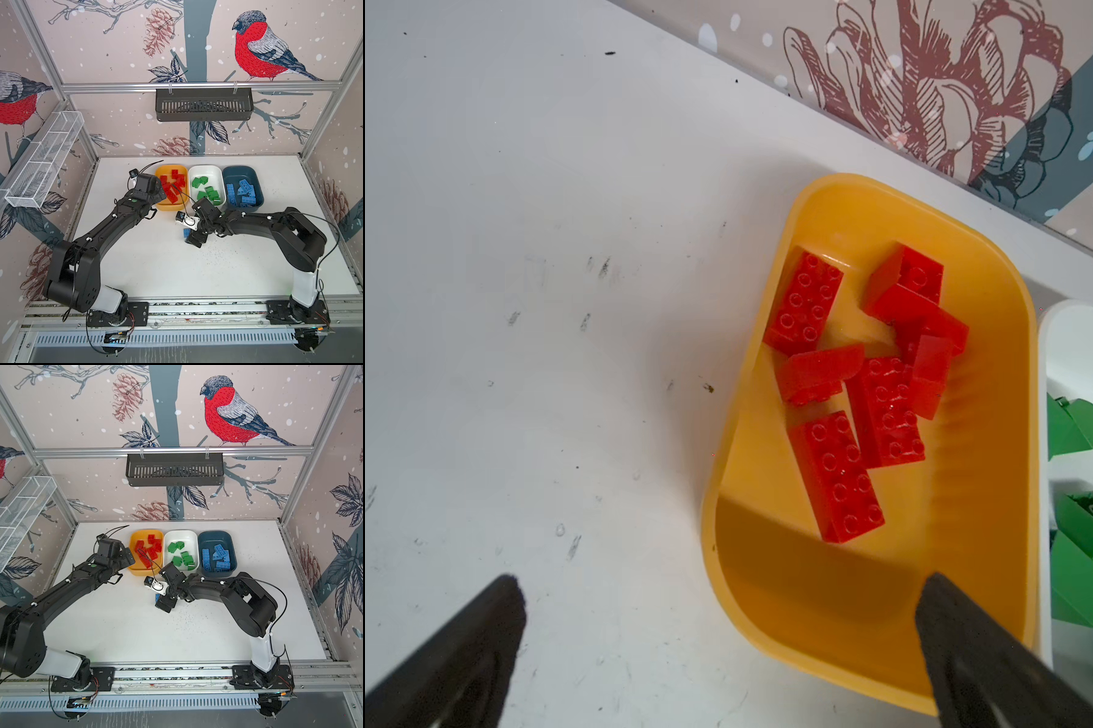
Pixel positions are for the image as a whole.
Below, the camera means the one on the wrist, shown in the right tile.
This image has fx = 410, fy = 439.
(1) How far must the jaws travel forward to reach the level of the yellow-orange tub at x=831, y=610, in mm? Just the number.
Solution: 83
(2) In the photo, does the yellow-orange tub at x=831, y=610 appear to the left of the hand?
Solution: no
